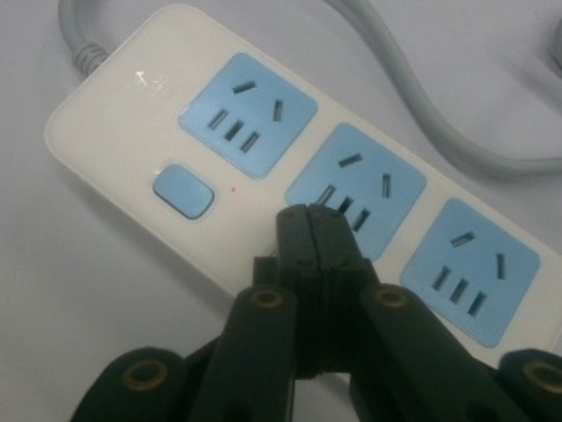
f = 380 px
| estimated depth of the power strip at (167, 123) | 121 mm. |
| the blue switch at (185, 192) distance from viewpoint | 116 mm. |
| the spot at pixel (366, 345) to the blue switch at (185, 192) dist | 71 mm. |
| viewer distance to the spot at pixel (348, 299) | 78 mm. |
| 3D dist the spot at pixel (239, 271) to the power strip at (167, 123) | 52 mm. |
